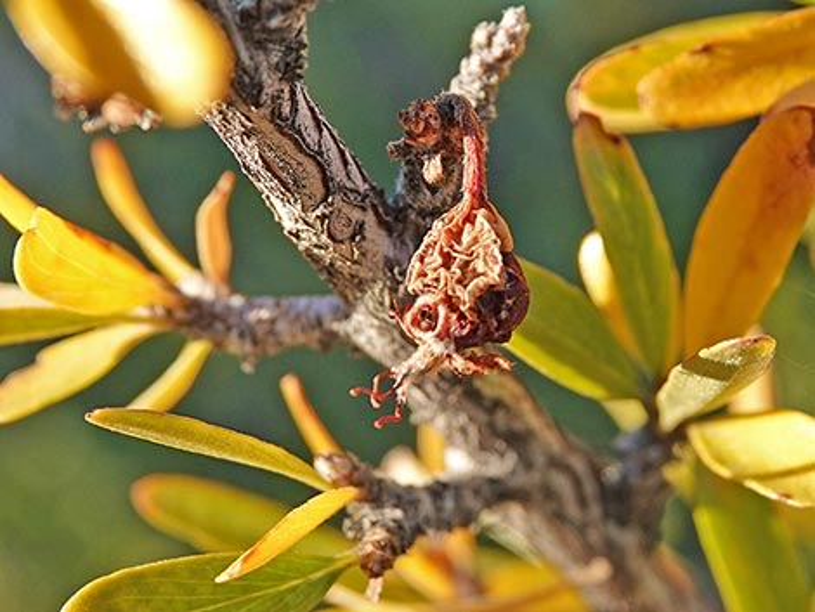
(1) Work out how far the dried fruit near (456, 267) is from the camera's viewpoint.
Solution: Around 11.2 cm
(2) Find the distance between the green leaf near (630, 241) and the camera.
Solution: Around 13.5 cm
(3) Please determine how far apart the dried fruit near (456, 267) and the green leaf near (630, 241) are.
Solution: Around 2.6 cm
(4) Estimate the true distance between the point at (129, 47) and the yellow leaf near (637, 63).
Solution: Around 5.0 cm
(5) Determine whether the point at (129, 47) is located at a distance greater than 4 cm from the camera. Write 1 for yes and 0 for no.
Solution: 1
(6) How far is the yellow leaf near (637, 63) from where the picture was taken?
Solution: Around 13.8 cm
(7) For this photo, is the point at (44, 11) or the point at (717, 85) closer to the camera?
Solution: The point at (44, 11)
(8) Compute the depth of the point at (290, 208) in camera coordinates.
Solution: Around 11.9 cm
